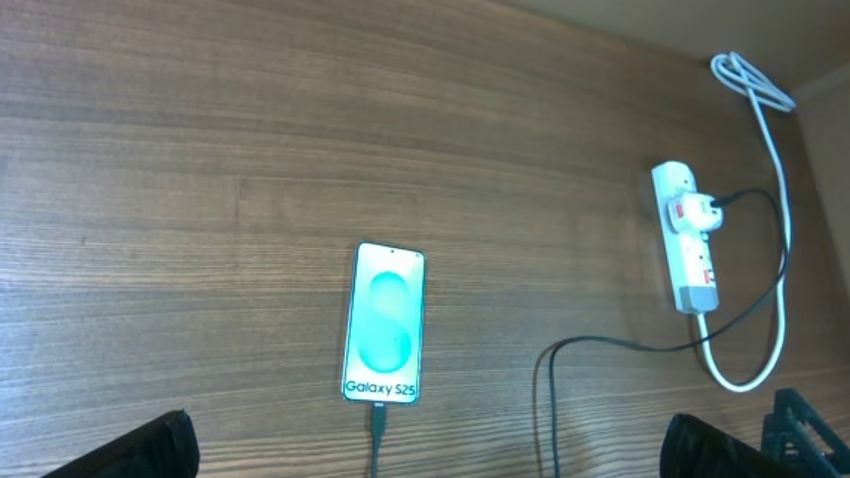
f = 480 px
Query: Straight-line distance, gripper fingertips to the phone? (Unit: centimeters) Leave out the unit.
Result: 35.8
